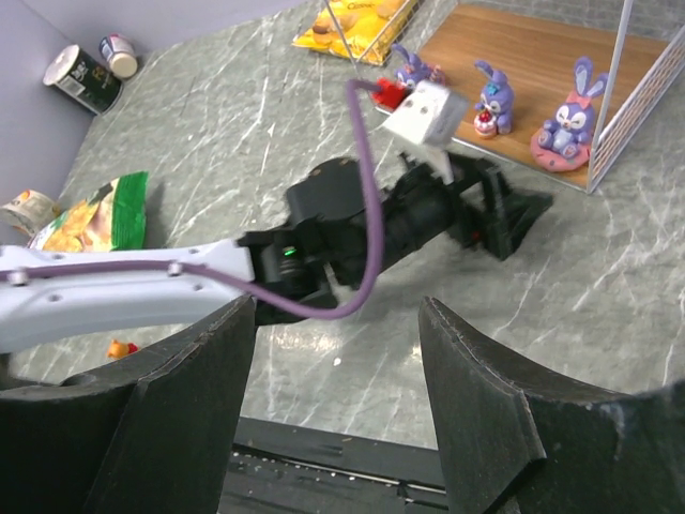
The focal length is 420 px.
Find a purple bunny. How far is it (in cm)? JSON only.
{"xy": [498, 95], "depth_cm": 43.8}
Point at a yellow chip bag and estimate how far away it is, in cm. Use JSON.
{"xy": [371, 24], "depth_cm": 62.1}
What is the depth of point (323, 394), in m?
0.46
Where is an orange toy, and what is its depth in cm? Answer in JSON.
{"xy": [118, 345], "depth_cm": 54.8}
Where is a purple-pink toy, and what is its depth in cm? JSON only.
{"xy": [414, 70], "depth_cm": 49.3}
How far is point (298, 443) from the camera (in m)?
0.45
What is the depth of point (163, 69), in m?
0.87
